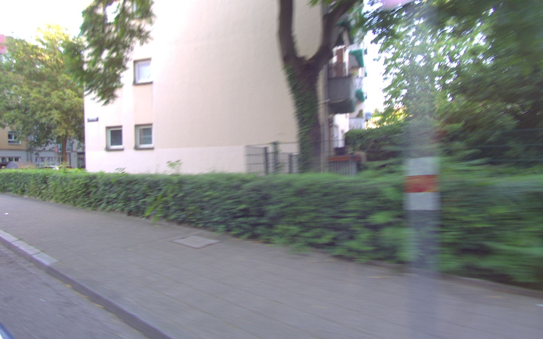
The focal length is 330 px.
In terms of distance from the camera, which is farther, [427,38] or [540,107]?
[540,107]

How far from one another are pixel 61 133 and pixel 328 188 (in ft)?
84.3

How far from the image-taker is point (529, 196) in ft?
11.6

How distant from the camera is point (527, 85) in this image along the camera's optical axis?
43.6 feet

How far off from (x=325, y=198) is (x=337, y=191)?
20 centimetres

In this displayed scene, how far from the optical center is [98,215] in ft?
30.6

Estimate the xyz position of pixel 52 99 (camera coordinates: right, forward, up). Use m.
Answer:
(-18.68, 27.24, 5.81)

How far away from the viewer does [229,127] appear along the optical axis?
1286 cm

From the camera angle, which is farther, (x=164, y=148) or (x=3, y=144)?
(x=3, y=144)

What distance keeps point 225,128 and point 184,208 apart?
645 centimetres

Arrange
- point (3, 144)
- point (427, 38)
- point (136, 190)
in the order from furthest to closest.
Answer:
point (3, 144)
point (136, 190)
point (427, 38)

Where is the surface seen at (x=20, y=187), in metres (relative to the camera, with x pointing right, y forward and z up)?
(-11.64, 14.84, -0.80)

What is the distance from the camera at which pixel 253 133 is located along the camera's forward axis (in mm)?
12578

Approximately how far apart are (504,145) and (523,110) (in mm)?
1810

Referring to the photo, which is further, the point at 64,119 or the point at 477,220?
the point at 64,119

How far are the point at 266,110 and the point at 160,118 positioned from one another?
186 inches

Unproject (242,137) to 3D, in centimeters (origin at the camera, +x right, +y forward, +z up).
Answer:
(-114, 1271, 120)

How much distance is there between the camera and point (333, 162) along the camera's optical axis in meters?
5.33

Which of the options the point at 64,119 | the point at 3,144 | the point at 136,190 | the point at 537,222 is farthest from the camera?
the point at 3,144

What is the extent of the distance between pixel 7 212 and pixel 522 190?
13292mm

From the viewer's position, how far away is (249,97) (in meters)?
12.6

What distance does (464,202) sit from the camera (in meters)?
3.77

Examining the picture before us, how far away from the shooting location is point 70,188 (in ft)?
35.0
